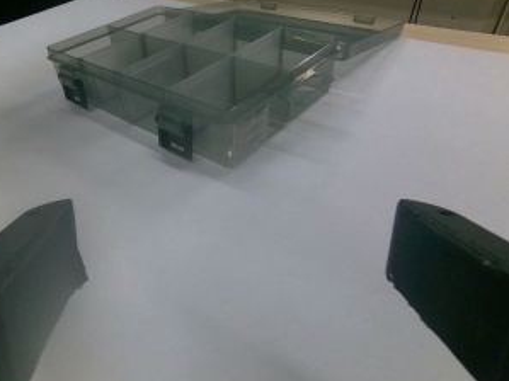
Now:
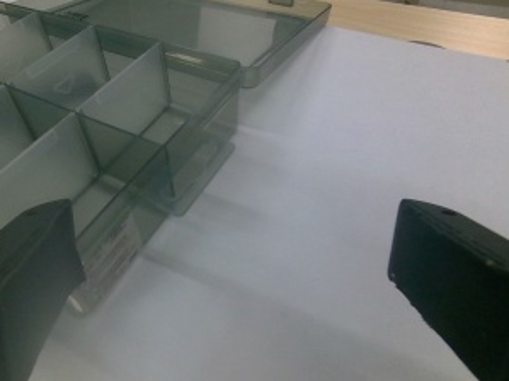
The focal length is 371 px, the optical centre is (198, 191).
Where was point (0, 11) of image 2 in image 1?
[162, 13]
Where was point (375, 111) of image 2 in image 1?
[434, 85]
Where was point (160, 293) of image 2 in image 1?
[277, 163]
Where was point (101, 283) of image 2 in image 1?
[243, 146]
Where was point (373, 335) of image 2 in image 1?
[422, 191]
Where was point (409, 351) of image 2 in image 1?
[447, 199]
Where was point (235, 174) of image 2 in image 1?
[327, 112]
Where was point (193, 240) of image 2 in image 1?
[298, 142]
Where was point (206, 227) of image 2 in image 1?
[307, 136]
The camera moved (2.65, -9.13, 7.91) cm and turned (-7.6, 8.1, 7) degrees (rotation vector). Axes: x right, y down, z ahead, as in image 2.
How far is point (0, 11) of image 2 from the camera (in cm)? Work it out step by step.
Match in image 1: (162, 13)
Lens distortion: small
Without the rotation = (162, 13) rotated by (7.6, -8.1, -7) degrees = (76, -49)
Shift in x = 76 - 0 = 76 px
Pixels from centre = 76 - 198 = -122 px
Depth = (focal length × move right - pixels from centre × move ahead) / shift = (371 × 2.65 - (-122) × 7.91) / 76 = (983.15 - (-965.02)) / 76 = 1948.17 / 76 = 25.6 cm
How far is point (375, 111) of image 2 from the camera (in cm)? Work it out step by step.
Match in image 1: (434, 85)
Lens distortion: small
Without the rotation = (434, 85) rotated by (7.6, -8.1, -7) degrees = (359, 15)
Shift in y = 15 - 111 = -96 px
Pixels from centre = 15 - 191 = -176 px
Depth = (focal length × move down - pixels from centre × move ahead) / shift = (371 × (-9.13) - (-176) × 7.91) / (-96) = (-3387.23 - (-1392.16)) / (-96) = -1995.07 / (-96) = 20.8 cm
